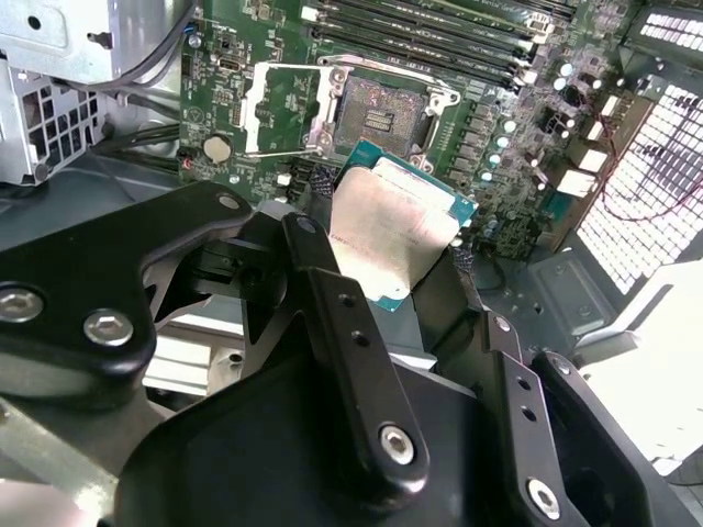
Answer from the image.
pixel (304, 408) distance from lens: 0.07 m
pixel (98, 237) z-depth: 0.08 m
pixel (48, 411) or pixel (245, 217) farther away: pixel (245, 217)
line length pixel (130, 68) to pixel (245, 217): 0.20 m
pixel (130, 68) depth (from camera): 0.24 m
